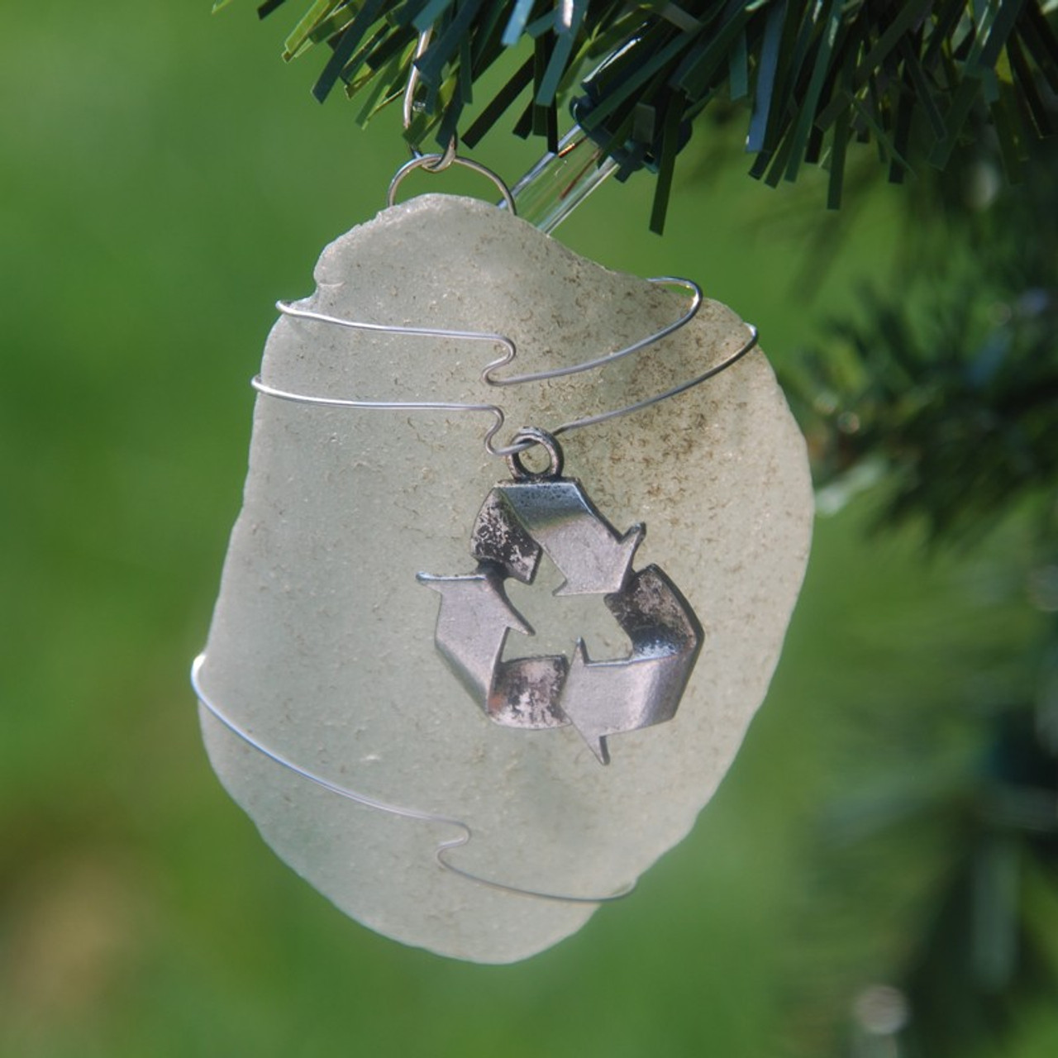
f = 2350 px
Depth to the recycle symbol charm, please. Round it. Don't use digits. sixteen centimetres
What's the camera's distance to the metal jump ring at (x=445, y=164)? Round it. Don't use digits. sixteen centimetres
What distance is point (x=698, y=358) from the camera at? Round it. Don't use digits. sixteen centimetres
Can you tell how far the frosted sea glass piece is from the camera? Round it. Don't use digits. seventeen centimetres
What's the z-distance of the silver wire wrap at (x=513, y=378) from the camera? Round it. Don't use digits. sixteen centimetres
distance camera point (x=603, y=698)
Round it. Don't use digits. sixteen centimetres
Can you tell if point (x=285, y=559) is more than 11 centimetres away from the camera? yes
